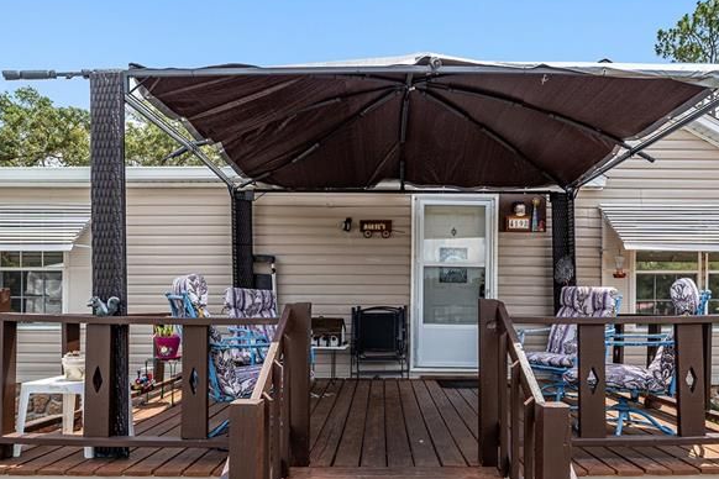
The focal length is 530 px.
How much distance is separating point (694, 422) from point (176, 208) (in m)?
5.69

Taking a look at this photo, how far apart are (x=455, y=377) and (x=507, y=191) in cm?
204

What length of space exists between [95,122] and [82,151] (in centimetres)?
1695

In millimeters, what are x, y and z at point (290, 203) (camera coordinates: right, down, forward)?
(-767, -385, 6210)

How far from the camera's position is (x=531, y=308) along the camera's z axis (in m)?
5.88

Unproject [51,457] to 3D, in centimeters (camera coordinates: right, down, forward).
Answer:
(-167, 119, 283)

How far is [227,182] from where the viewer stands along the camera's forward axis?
5437 millimetres

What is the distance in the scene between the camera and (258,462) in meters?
1.81

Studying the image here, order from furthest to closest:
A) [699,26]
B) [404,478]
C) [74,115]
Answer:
[74,115] > [699,26] > [404,478]

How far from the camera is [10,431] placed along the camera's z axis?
2883 millimetres

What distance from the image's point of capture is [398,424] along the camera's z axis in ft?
11.6

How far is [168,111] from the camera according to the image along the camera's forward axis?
10.7 feet

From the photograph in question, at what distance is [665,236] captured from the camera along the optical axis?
574 centimetres

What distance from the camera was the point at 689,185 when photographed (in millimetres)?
6354

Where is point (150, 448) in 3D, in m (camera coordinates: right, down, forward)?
(-1.18, 1.19, 2.92)

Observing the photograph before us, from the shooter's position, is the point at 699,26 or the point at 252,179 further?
the point at 699,26

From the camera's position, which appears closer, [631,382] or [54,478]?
[54,478]

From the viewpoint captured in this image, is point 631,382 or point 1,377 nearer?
point 1,377

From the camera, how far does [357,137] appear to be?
4276mm

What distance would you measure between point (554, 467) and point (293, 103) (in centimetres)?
255

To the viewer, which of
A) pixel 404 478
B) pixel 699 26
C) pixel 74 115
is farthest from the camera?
pixel 74 115

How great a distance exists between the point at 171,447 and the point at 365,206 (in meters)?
3.80

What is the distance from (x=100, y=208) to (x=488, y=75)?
2.18 meters
